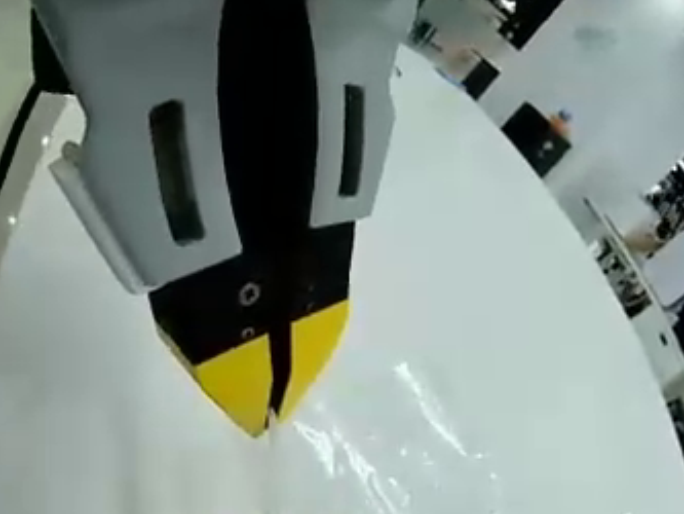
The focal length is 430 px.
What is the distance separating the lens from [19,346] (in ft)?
0.493

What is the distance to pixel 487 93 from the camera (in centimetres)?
245.0

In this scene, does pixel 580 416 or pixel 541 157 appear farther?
pixel 541 157

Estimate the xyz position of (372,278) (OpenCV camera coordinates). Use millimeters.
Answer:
(25, 17, 345)

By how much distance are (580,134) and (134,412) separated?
2.465 m

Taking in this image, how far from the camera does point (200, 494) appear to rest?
159 millimetres

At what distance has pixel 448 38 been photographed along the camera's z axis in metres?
4.873

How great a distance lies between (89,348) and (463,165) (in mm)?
715

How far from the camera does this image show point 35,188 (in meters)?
0.210

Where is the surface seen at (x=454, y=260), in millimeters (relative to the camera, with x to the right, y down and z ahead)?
(124, 1, 465)

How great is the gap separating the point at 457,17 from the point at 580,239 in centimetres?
480.4

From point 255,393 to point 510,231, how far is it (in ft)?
2.096

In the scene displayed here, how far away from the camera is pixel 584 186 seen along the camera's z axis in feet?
6.815

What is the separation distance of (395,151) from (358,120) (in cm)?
50.9

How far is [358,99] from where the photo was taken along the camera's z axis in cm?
9.7

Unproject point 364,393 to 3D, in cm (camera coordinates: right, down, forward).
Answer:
(1.5, 8.3, 25.7)

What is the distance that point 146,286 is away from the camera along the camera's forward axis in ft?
0.271

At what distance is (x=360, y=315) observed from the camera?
1.000 feet

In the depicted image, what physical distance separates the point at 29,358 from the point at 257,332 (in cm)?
12.3

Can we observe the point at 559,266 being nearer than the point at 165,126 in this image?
No

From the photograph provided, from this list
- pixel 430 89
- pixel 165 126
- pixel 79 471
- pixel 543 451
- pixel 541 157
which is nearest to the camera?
pixel 165 126

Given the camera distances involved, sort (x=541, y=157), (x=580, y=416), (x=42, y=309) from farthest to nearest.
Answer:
(x=541, y=157) > (x=580, y=416) > (x=42, y=309)

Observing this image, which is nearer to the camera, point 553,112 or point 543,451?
point 543,451
